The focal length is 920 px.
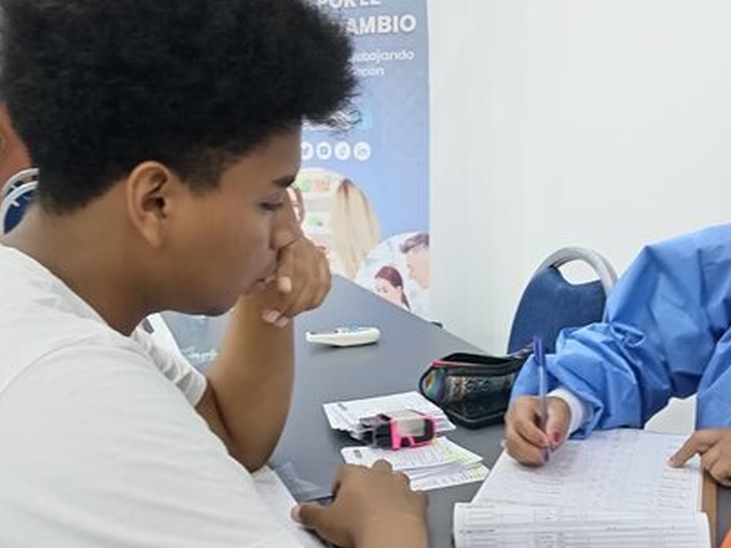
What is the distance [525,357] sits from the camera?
1557mm

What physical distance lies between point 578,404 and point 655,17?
4.54 feet

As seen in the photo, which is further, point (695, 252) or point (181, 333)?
point (181, 333)

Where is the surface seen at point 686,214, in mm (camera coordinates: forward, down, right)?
(2311, -153, 826)

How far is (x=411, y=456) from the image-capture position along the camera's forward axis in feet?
4.22

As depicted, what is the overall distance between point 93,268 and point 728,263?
1.06m

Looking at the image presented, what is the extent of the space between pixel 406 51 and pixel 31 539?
2.69 m

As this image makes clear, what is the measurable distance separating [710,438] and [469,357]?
51 cm

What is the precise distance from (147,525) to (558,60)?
2415 millimetres

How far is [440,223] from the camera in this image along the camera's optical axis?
3.62 m

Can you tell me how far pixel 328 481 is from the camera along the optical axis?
1242 millimetres

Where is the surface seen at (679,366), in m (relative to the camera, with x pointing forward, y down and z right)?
(1.53, 0.16, 0.53)

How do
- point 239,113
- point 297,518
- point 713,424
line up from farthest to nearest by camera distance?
point 713,424 > point 297,518 > point 239,113

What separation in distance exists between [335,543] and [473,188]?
2464 millimetres

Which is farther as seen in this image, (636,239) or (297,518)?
(636,239)

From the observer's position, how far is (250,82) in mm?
794

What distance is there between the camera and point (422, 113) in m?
3.17

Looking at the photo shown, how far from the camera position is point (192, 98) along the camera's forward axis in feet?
2.54

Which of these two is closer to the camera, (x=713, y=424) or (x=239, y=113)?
(x=239, y=113)

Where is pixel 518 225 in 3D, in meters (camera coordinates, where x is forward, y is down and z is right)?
(3.14, -0.17, 0.53)

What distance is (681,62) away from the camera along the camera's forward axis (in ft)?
7.46

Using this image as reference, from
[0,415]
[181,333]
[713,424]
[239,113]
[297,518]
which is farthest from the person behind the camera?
[181,333]

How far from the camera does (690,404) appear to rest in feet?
7.24
